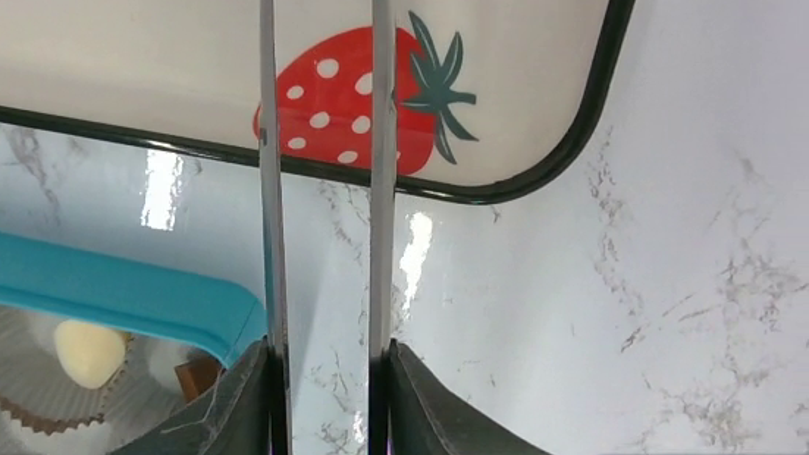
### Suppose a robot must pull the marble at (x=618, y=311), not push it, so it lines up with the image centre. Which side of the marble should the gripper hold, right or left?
left

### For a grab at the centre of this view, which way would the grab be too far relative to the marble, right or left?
left

